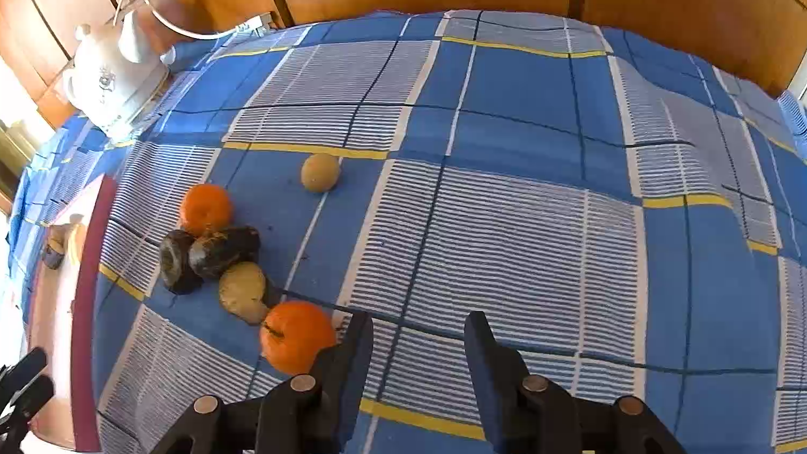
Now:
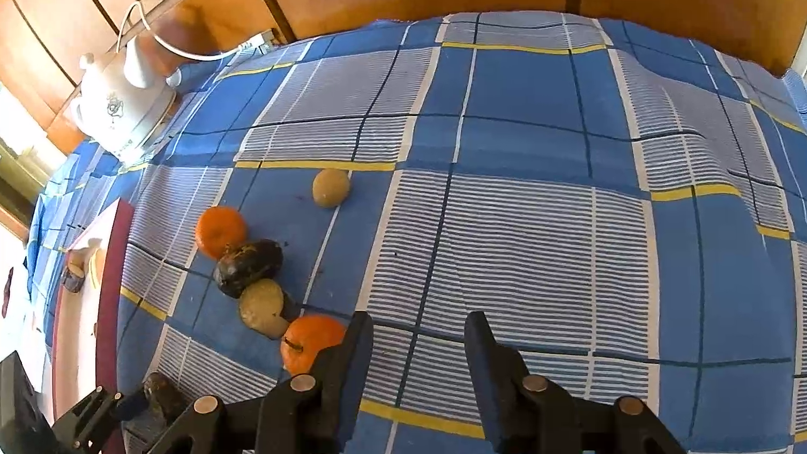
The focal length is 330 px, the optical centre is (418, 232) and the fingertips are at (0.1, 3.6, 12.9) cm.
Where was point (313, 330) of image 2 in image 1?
[295, 318]
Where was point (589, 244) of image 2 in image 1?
[580, 245]
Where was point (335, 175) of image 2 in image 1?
[325, 160]
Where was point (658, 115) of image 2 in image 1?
[654, 124]
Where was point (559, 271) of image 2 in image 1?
[549, 271]
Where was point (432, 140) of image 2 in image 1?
[426, 132]
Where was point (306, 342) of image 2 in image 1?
[286, 329]
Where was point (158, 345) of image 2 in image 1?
[134, 326]
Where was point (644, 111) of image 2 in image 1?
[640, 119]
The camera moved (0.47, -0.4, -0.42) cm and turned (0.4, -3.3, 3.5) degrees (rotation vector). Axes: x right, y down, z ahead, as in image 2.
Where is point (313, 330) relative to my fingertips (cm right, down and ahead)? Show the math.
In image 1: (295, 318)
Lens distortion: small
Corrected for the turn = (295, 318) rotated by (-0.4, 3.3, -3.5) degrees = (321, 325)
Shift in x = 321 - 313 = 8 px, too small to triangulate
Depth by eye ≈ 15.5 cm
Right of the camera ≈ -5.2 cm
Down from the camera ≈ 5.0 cm
From the fingertips = (right, down, depth) - fingertips = (-5.2, 5.0, 15.5) - (0.1, 3.6, 12.9) = (-5.3, 1.4, 2.6) cm
Is that point where the fingertips would close? no
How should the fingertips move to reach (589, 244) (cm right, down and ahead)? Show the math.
In image 1: (580, 245)
Lens distortion: too large to triangulate
Depth by eye ≈ 17.6 cm
Right of the camera ≈ 10.1 cm
Down from the camera ≈ 0.7 cm
From the fingertips = (right, down, depth) - fingertips = (10.1, 0.7, 17.6) - (0.1, 3.6, 12.9) = (10.0, -2.9, 4.7) cm
Is that point where the fingertips would close? no
